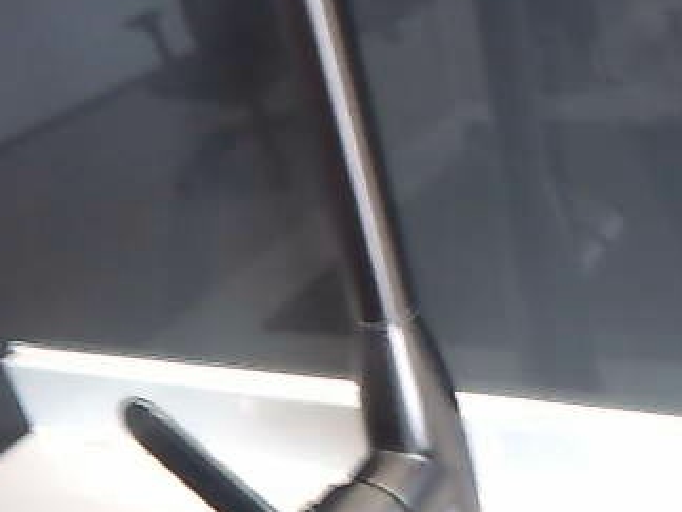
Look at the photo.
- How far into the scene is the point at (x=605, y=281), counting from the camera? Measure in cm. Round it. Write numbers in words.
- Thirty-nine centimetres
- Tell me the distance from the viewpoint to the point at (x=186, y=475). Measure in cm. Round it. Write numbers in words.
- Thirty-three centimetres
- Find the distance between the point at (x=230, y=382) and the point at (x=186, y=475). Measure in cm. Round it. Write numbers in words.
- Twenty centimetres
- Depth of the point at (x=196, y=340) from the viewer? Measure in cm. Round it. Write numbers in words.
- Fifty-four centimetres
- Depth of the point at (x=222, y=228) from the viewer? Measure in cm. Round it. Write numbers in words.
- Forty-nine centimetres
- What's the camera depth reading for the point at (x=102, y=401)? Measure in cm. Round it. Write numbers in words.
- Fifty-nine centimetres
